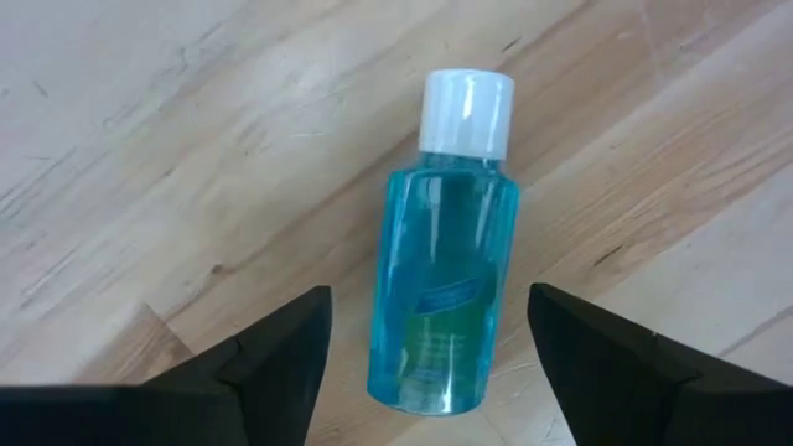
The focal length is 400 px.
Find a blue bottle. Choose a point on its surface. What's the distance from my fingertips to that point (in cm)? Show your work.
Where the fingertips would meet: at (436, 296), depth ≈ 11.0 cm
Blue bottle: at (441, 273), depth ≈ 9.9 cm
Ahead = object depth − fingertip depth = 9.9 − 11.0 = -1.1 cm
Right of the fingertips ≈ 0.0 cm
Down from the fingertips ≈ -0.8 cm
Distance = √(ahead² + right² + down²) = √((-1.1)² + 0.0² + (-0.8)²) = 1.4 cm
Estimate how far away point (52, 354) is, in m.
0.12
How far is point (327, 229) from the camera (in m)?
0.12
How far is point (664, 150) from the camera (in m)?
0.12
